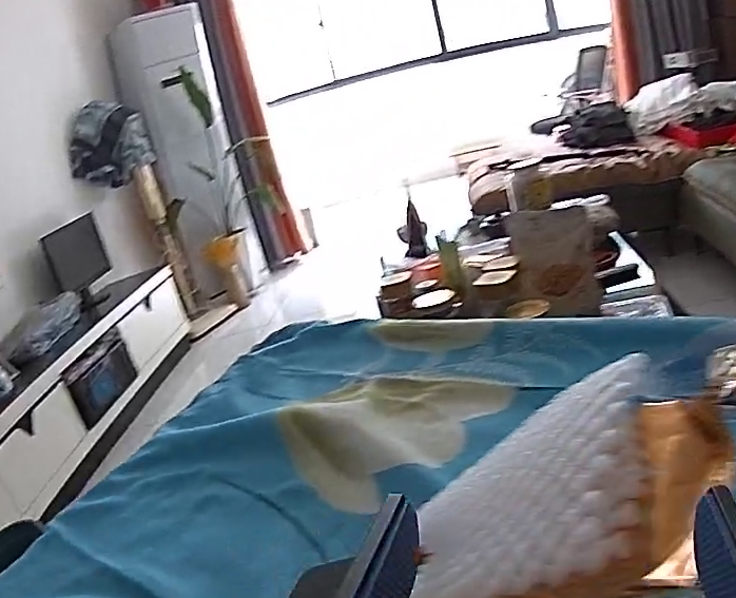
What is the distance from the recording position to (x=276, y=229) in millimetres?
3975

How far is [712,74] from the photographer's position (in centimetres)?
306.8

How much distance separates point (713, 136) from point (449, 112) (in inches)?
114.48

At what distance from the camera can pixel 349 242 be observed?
4.145 meters

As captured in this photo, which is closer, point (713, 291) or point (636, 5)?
point (713, 291)

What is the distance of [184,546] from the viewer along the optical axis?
1.129ft

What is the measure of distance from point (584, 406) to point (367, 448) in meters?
0.183

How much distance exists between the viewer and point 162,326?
2.956m

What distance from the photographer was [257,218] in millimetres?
3903

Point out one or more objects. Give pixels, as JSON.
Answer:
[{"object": "foam net", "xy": [548, 495]}]

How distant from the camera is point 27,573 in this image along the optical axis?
0.360 meters

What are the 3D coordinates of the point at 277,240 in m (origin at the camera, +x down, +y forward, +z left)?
(-0.356, 3.993, 0.567)

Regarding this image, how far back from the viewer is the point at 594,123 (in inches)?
110.90

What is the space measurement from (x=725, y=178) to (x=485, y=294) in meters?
1.209

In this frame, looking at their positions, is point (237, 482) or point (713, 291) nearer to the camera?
point (237, 482)

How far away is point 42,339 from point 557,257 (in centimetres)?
202.5

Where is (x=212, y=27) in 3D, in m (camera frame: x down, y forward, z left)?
(-1.608, 3.621, 1.022)
